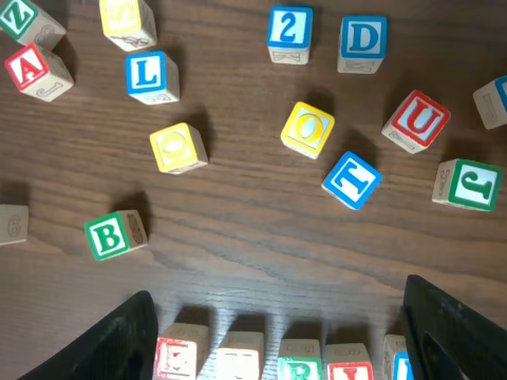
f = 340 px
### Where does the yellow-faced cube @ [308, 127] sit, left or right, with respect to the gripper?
Right.

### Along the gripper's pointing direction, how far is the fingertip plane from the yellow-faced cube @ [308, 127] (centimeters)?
16.4 centimeters.

